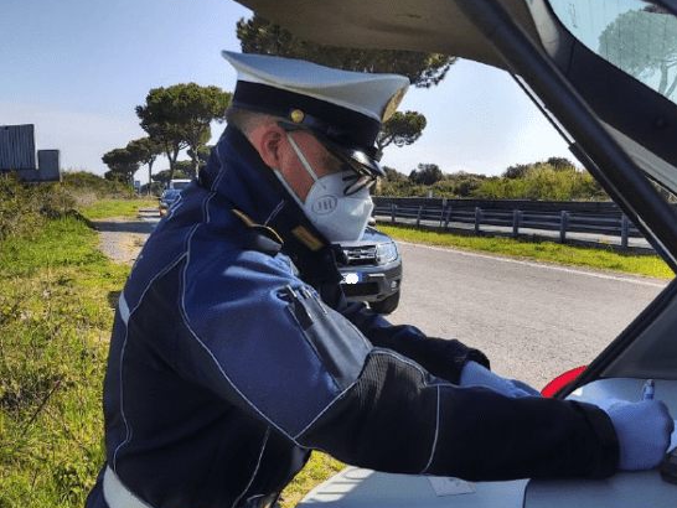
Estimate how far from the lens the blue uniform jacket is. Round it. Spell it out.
one hundred twenty-six centimetres
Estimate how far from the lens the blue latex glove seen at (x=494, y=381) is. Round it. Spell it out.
one hundred seventy-one centimetres
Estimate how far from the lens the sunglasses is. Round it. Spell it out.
one hundred fifty-three centimetres
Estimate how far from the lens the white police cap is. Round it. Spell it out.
one hundred forty-eight centimetres
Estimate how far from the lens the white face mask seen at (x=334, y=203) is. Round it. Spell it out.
one hundred fifty-six centimetres
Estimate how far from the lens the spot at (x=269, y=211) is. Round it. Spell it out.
one hundred fifty centimetres
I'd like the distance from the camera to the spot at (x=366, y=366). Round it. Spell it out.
one hundred thirty-one centimetres
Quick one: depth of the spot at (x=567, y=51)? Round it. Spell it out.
one hundred forty centimetres
